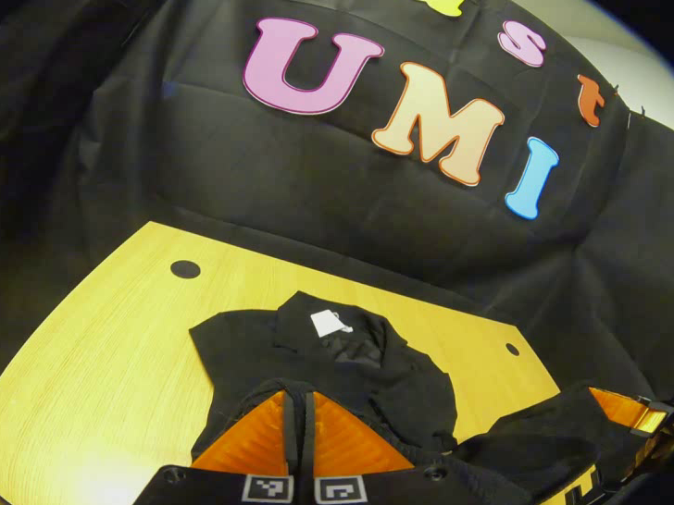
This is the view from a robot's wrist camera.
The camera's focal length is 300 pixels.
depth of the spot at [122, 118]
~53 cm
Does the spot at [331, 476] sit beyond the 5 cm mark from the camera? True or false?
True
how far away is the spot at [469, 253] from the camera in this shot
~83 cm
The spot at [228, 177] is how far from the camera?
~66 cm
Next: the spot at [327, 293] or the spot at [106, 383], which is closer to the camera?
The spot at [106, 383]
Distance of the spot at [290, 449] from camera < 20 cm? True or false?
True
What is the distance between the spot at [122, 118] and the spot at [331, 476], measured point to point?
~86 cm
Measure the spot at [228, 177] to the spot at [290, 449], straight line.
~69 cm
